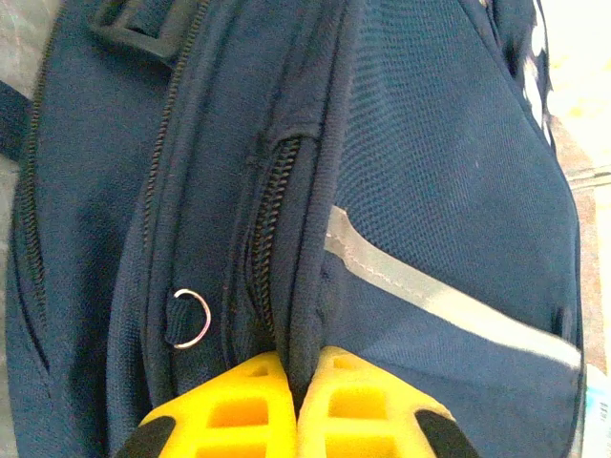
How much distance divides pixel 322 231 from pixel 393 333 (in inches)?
2.32

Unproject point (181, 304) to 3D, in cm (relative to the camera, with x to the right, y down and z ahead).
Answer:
(-3.1, 1.9, 9.7)

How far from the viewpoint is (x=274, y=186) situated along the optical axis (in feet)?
0.27

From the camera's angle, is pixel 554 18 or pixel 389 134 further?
pixel 554 18

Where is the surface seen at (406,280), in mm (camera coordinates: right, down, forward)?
(34, 16, 122)

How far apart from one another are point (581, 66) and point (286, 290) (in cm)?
60.0

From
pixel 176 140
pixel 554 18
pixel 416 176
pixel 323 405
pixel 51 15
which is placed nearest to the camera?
pixel 323 405

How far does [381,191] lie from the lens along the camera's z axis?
111mm

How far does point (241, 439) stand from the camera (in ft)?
0.19

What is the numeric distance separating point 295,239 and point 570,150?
2.295 feet

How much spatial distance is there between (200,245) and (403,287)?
0.07 metres

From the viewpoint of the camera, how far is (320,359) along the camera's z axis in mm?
84

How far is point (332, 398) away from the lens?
0.226 ft

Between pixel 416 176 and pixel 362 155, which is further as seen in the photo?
pixel 416 176

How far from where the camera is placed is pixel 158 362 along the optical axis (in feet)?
0.32

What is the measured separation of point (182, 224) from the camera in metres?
0.10

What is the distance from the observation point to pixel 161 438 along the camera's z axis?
5.7 cm
